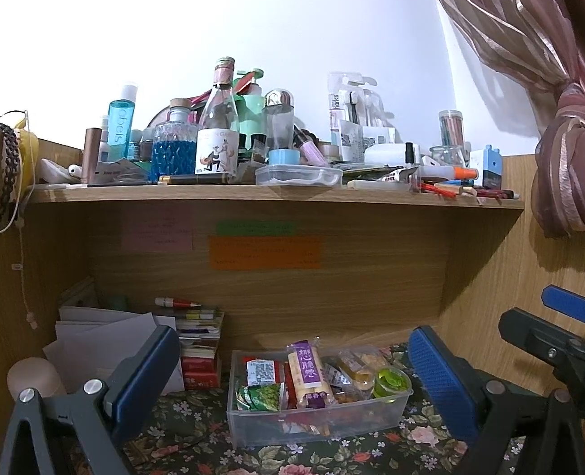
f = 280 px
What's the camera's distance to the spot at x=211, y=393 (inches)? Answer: Around 15 in.
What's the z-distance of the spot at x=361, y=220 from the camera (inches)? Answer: Around 21 in.
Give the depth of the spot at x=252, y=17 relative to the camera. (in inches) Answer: Around 18 in.
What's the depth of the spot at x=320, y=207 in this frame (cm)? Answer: Around 51 cm.
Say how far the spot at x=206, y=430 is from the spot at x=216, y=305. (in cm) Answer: Around 24 cm.
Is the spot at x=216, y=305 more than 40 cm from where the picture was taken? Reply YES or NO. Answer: YES.
